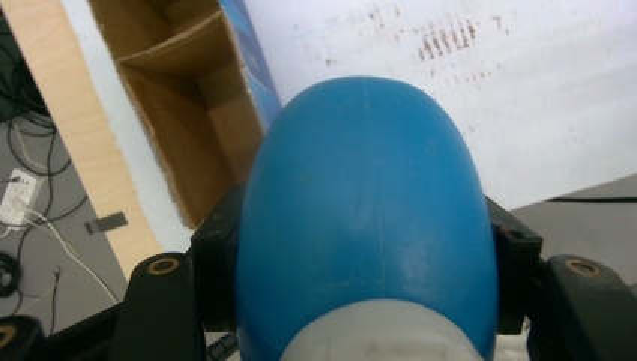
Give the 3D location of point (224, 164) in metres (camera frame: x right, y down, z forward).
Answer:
(-0.123, -0.022, 0.427)

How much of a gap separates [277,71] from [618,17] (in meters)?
0.443

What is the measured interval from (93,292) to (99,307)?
0.065 m

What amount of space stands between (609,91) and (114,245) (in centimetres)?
73.7

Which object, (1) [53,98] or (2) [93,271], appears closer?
(1) [53,98]

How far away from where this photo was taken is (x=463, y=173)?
77mm

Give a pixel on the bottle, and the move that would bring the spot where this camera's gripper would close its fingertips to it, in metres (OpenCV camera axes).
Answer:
(364, 218), offset (0.000, 0.000, -0.047)

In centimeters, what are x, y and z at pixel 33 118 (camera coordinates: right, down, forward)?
(-99.4, -22.1, 112.9)

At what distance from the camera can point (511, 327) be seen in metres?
0.079

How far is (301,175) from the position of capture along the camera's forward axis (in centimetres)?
7.3

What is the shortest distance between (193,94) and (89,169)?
0.707ft

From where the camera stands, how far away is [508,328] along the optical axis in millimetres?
79

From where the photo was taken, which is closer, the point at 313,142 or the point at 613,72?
the point at 313,142

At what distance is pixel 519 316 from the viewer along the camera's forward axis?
78 mm

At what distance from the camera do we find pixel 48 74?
0.452 meters

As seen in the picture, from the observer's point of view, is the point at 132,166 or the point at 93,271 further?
the point at 93,271

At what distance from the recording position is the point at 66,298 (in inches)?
49.56

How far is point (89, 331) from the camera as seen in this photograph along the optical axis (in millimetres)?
65
